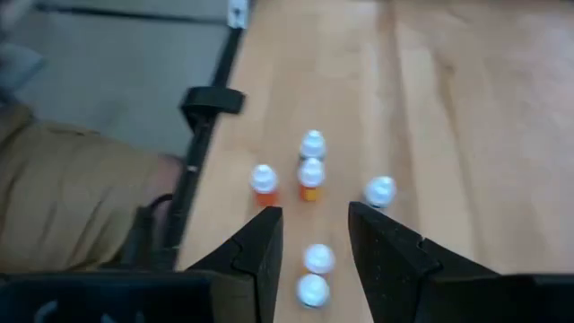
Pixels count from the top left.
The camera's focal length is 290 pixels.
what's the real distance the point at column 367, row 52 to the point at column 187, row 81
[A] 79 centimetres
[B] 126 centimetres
[B] 126 centimetres
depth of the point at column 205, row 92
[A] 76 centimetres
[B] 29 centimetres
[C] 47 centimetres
[B] 29 centimetres
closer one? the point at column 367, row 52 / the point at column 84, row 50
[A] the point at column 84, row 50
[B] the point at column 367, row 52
[B] the point at column 367, row 52
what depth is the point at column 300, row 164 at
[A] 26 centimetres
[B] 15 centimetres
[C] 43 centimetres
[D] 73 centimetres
[A] 26 centimetres
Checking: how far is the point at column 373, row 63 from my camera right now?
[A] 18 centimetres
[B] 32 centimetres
[B] 32 centimetres
